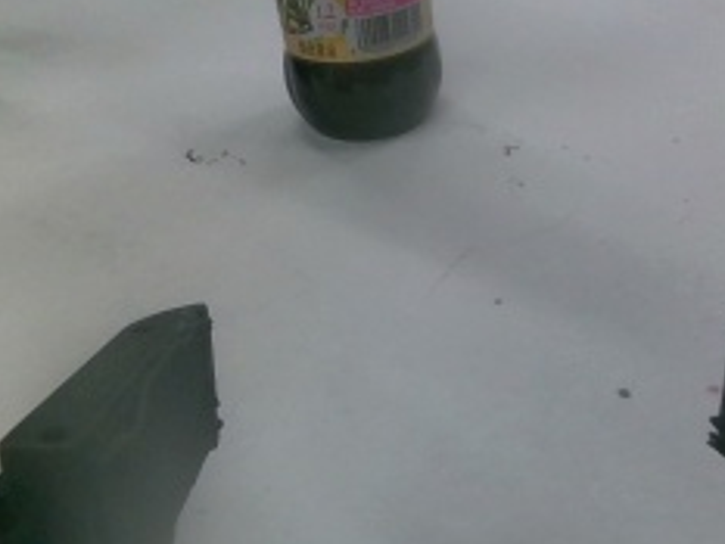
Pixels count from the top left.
**How far are the spot at pixel column 318, row 542 and the spot at pixel column 210, row 470 from each other? In cm, please. Format: JSON**
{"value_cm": 3.5}

**distance camera the spot at pixel column 210, row 470
In cm, please. Format: JSON**
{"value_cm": 16.6}

**What's the distance to the spot at pixel column 533, row 69 from the camera position? In cm, please. Format: JSON**
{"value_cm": 31.6}

**Camera-wise, the spot at pixel column 17, row 29 or the spot at pixel column 371, row 461, which is closer? Format: JSON**
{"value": "spot at pixel column 371, row 461"}

**need distance the spot at pixel column 477, row 495 to the spot at pixel column 17, row 29
In cm, please. Format: JSON**
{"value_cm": 44.2}

**Say how far the spot at pixel column 371, row 461 is from the spot at pixel column 536, row 107. In cm, please. Format: JSON**
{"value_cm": 18.6}

**Please report the distance between the lens and the spot at pixel column 477, row 495. In cm, please. Format: JSON**
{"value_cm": 15.0}

**Next: the spot at pixel column 536, row 107 or the spot at pixel column 318, row 542, which is closer to the camera? Format: JSON**
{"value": "spot at pixel column 318, row 542"}

